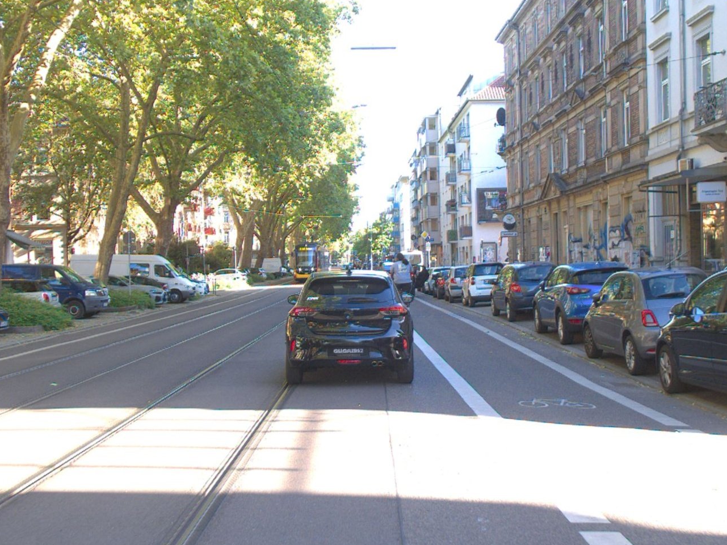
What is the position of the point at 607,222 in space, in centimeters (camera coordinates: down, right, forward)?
(-202, 1025, 3844)

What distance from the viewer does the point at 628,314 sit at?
13.8 m

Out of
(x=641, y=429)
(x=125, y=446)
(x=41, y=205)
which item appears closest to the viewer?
(x=125, y=446)

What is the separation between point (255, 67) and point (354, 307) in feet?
81.7

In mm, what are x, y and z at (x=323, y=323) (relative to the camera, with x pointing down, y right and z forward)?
(609, -500, 11418)

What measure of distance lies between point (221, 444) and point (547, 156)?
41.9m

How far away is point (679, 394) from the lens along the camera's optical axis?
11.7 m

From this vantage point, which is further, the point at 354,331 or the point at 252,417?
the point at 354,331

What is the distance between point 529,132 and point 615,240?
16.5 m

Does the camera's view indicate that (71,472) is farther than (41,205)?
No

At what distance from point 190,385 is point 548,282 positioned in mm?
10089

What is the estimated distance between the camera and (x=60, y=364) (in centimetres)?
1602

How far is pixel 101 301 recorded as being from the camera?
111 ft

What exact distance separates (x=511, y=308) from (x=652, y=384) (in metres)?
11.9

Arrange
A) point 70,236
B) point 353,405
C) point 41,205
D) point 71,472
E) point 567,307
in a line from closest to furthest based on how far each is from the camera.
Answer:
point 71,472 < point 353,405 < point 567,307 < point 41,205 < point 70,236

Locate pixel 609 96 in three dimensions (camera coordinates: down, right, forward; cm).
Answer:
(-662, 971, 3604)

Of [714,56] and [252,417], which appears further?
[714,56]

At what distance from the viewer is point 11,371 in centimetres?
1502

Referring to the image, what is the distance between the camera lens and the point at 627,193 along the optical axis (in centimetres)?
3404

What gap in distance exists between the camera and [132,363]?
15.9 metres

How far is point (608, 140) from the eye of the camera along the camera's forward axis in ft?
119

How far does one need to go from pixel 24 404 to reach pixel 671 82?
946 inches

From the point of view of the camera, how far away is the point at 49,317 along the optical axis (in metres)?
27.5
